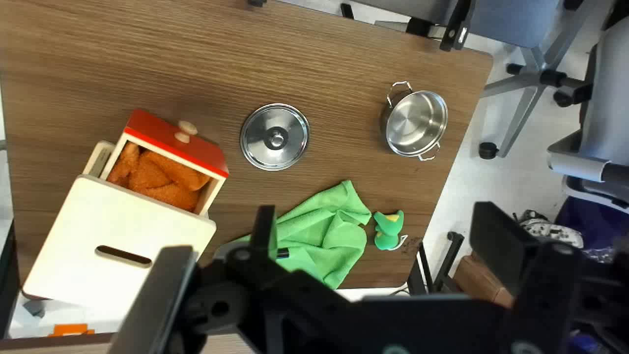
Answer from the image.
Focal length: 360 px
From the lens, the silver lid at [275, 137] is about 0.504 m away.
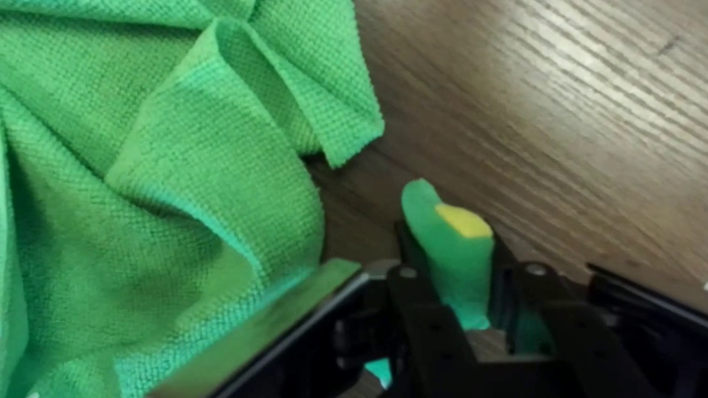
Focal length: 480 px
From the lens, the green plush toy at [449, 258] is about 0.142 m away.
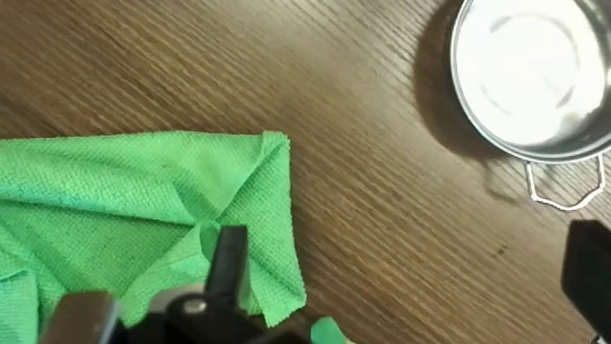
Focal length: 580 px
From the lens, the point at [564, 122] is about 0.307 m away.
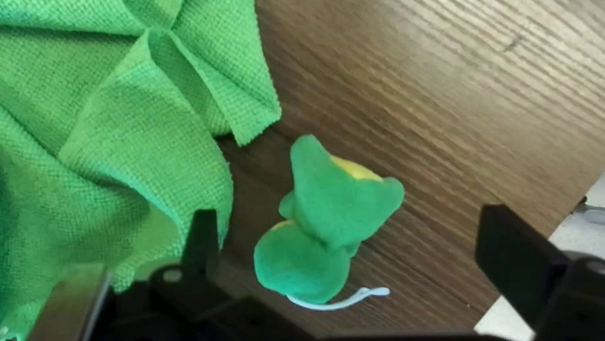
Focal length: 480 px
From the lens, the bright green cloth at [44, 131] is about 0.213 m away.
